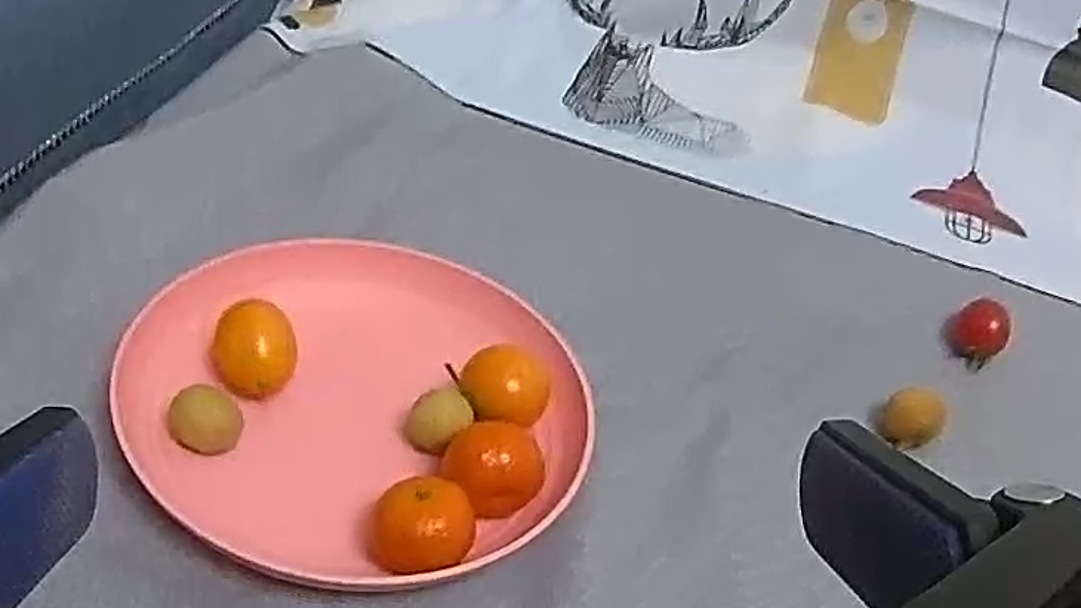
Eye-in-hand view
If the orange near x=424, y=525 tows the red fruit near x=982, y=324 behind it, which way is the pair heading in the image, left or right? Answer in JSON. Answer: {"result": "left"}
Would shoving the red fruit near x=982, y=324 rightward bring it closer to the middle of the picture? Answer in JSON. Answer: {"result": "no"}
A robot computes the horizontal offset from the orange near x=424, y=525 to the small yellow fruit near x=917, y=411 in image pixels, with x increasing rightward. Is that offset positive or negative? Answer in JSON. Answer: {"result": "positive"}
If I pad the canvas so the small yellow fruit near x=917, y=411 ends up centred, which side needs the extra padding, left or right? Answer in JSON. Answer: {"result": "right"}
